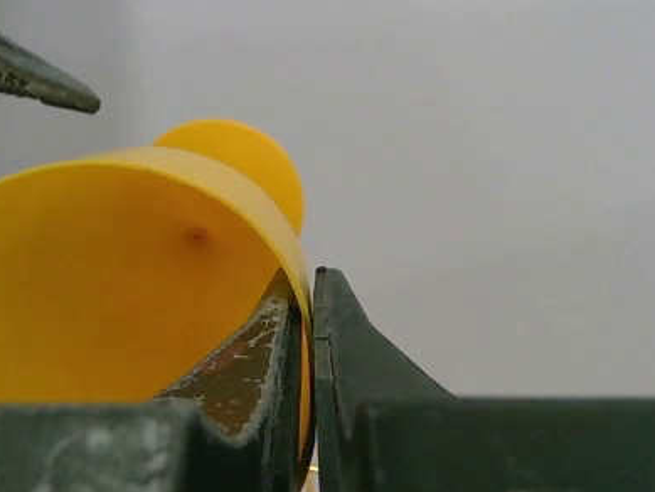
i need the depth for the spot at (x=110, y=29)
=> 26.7 in
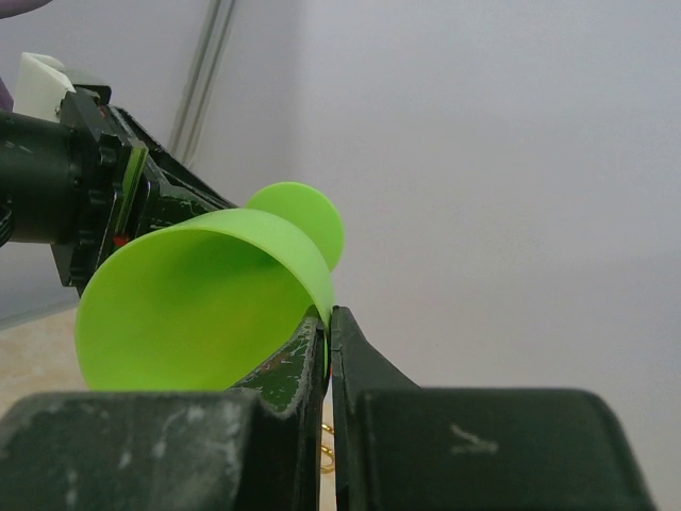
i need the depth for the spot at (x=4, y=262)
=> 22.9 in
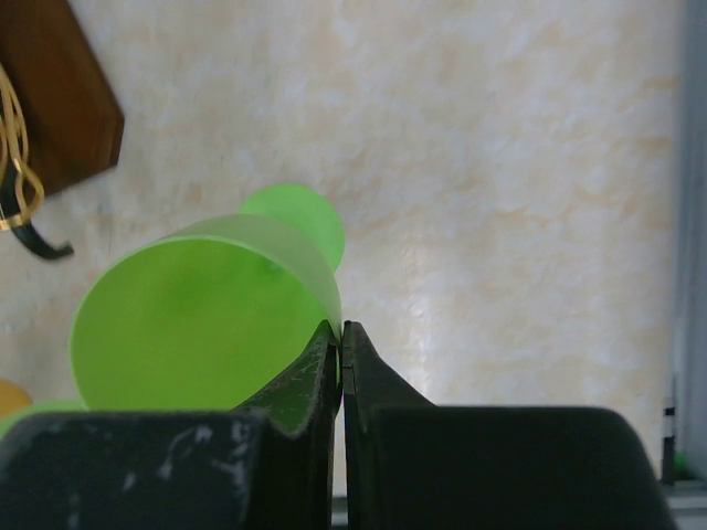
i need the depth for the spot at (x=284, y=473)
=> 1.6 in
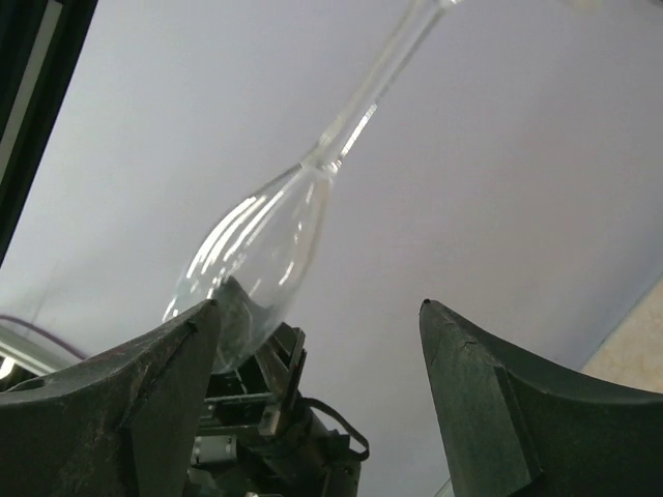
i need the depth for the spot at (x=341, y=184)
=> 25.5 in
